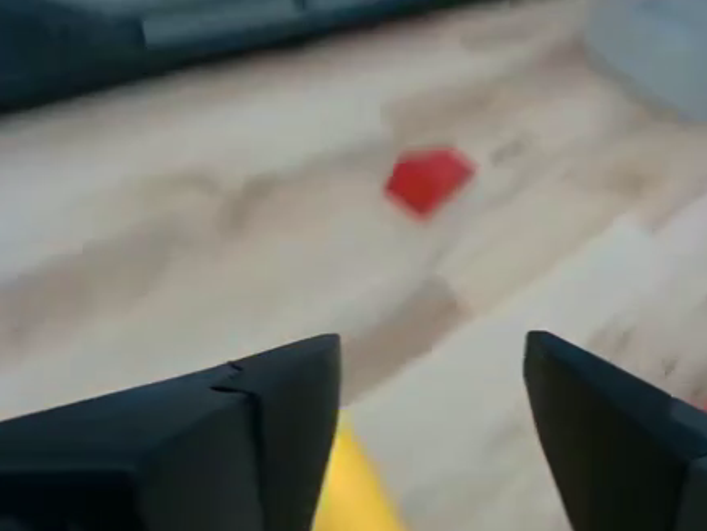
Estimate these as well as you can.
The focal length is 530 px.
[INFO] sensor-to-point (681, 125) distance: 0.402 metres
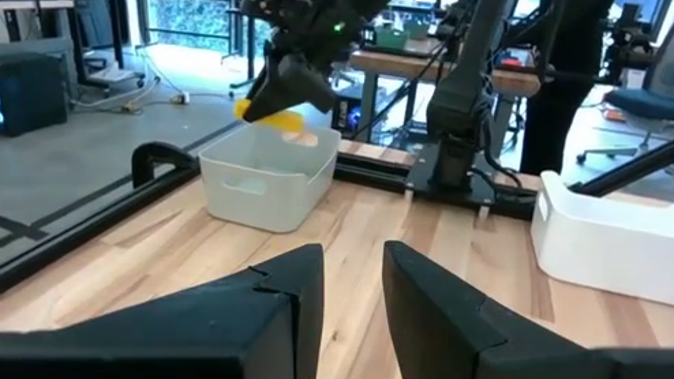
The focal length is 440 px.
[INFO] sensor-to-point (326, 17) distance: 0.407 metres
